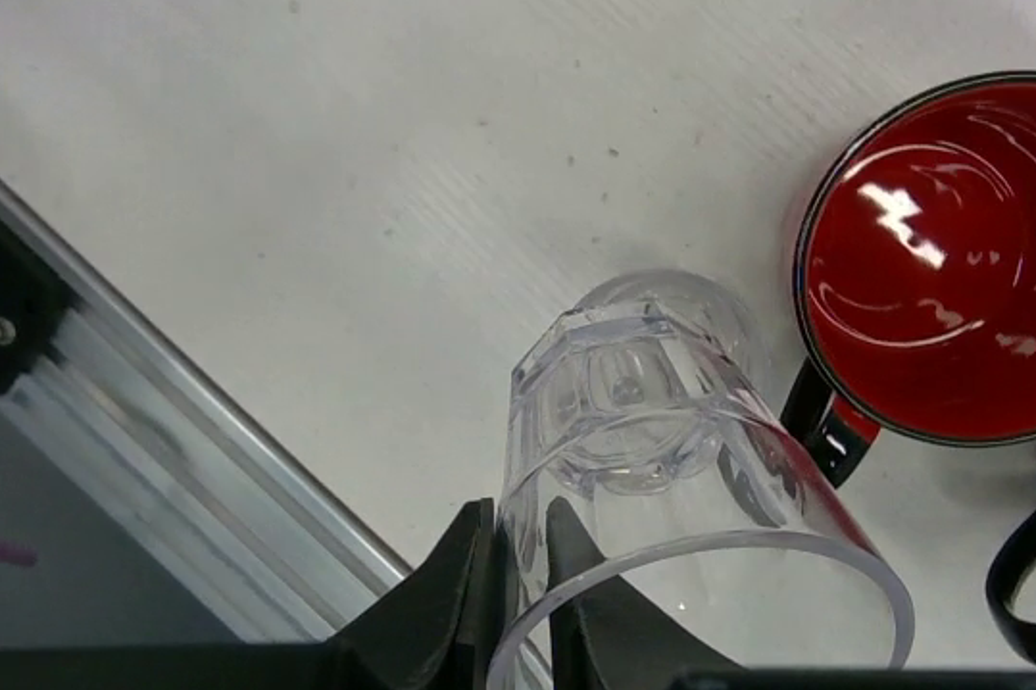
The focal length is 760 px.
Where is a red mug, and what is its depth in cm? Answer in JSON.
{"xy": [958, 283], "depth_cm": 24.7}
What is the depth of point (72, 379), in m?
0.345
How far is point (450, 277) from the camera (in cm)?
29.5
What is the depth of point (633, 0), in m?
0.255
